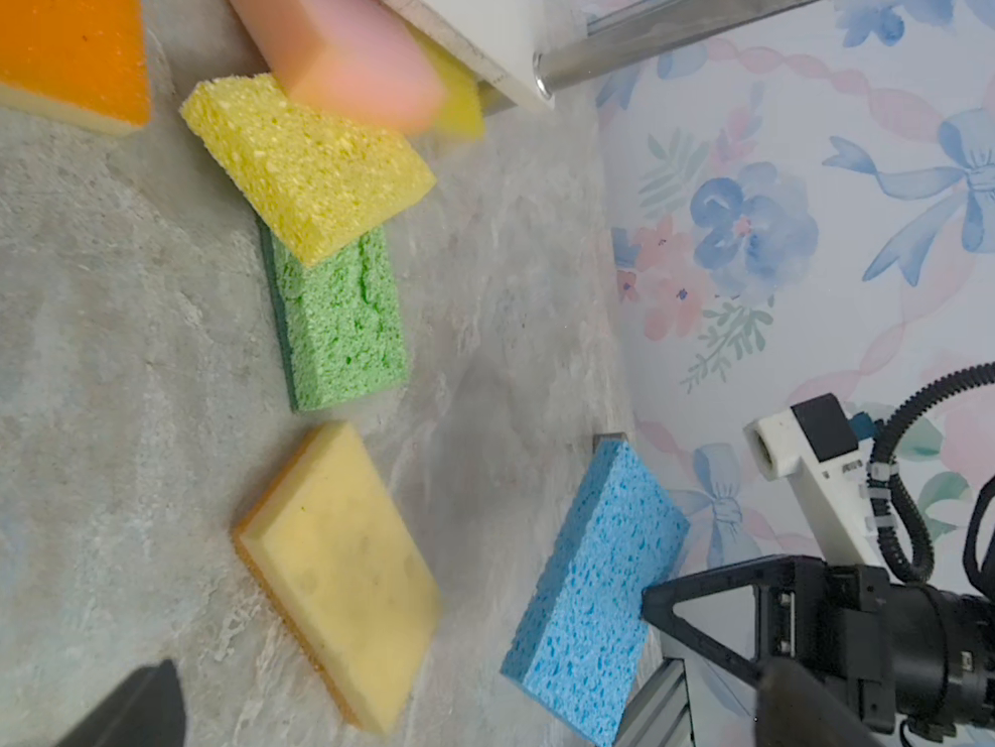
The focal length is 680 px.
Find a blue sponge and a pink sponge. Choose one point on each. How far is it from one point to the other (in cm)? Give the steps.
Blue sponge: pixel (580, 634), depth ≈ 32.6 cm
Pink sponge: pixel (345, 58), depth ≈ 30.0 cm
Gap across the image ≈ 27.3 cm
Depth gap = 32.6 - 30.0 = 2.6 cm
Distance = √(gap across the image² + depth gap²) = √(27.3² + 2.6²) = 27.4 cm
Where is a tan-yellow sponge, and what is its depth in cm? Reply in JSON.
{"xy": [325, 172], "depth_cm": 29.0}
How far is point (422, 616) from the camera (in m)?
0.337
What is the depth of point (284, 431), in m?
0.306
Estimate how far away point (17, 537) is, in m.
0.205
